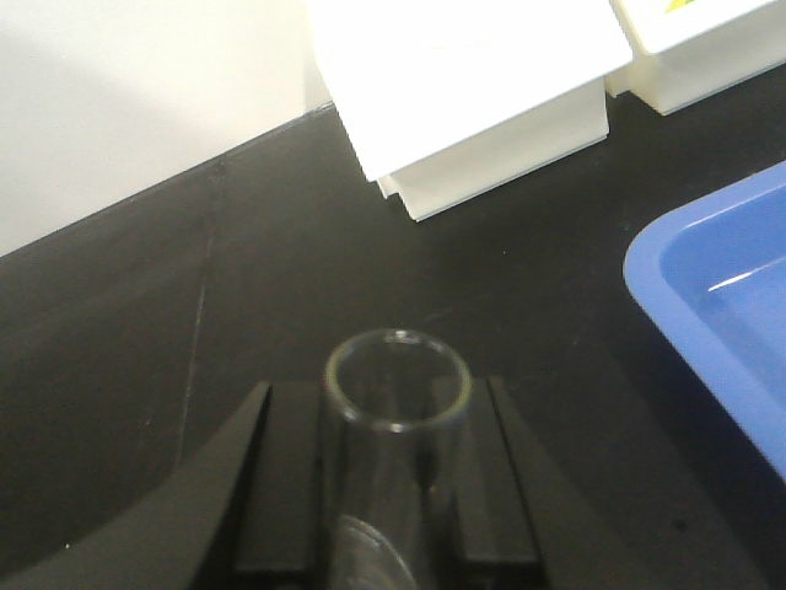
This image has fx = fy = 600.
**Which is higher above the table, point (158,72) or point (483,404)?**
point (483,404)

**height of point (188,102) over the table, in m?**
about 0.058 m

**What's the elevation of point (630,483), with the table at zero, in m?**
about 0.000 m

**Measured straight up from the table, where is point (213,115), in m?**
about 0.038 m

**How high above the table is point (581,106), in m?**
about 0.031 m

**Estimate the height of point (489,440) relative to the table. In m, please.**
about 0.132 m

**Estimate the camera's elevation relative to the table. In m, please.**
about 0.212 m

